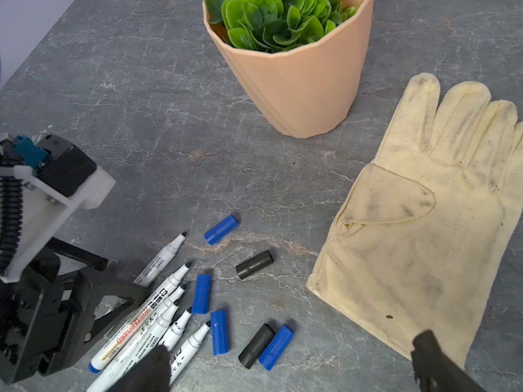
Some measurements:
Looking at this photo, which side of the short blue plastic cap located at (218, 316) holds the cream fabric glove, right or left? right
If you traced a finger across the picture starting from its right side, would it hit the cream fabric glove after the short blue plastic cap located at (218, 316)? no
